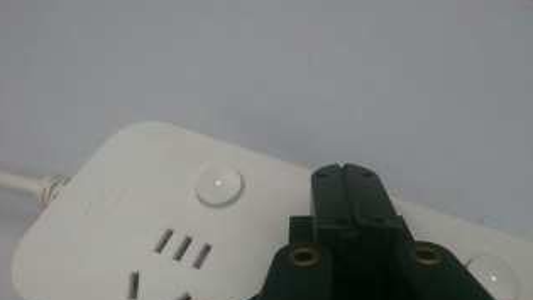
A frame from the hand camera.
The camera is separated from the round button seen at [220, 183] by 11 centimeters.
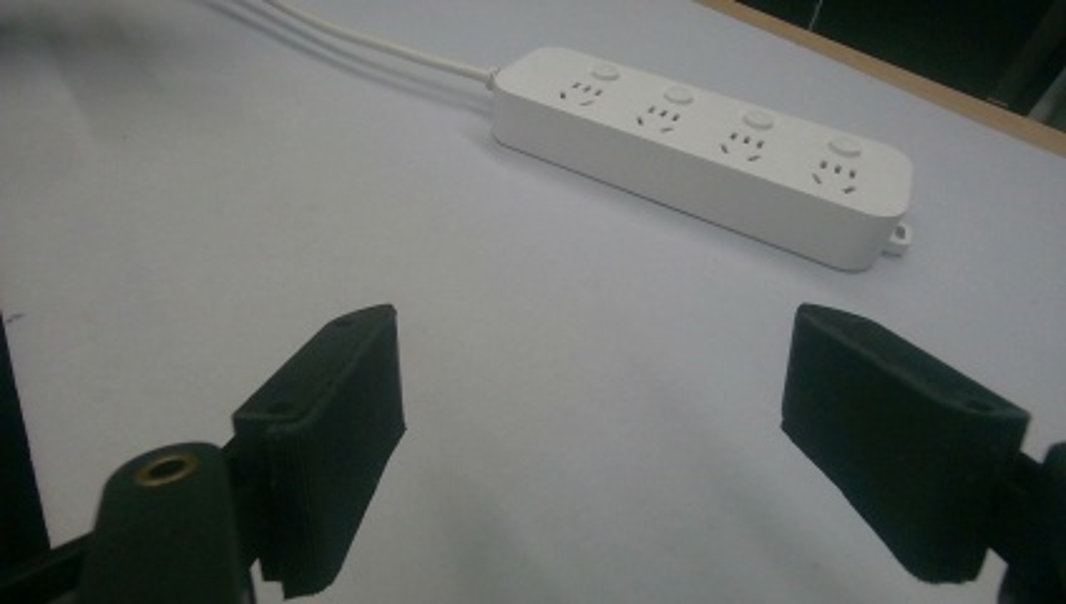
The camera is separated from the power strip seen at [770, 174] by 23 centimeters.
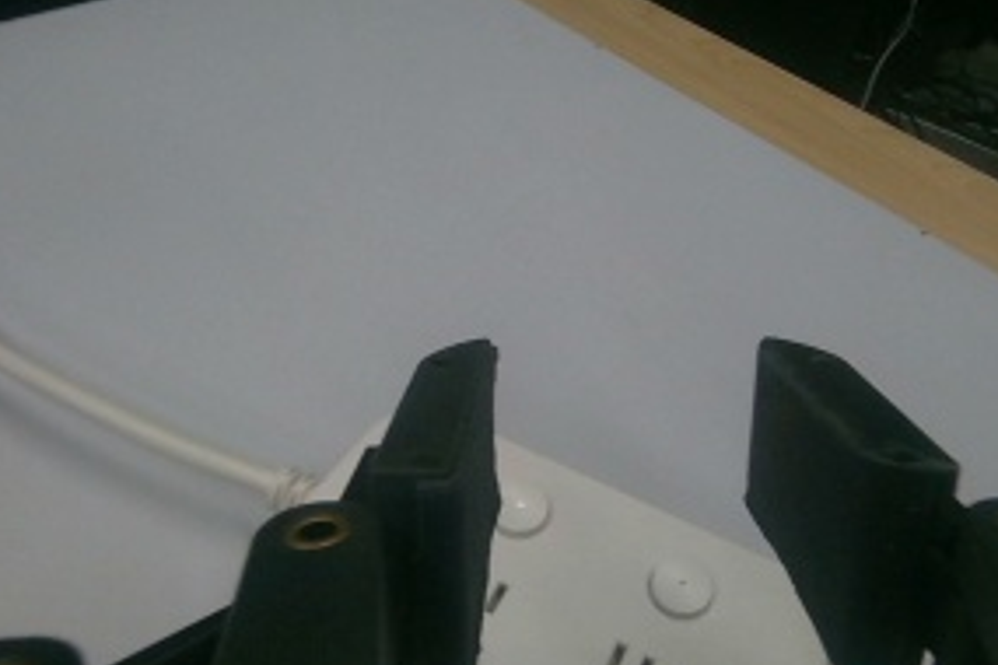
The camera is separated from the round button seen at [681, 586] by 17 centimeters.
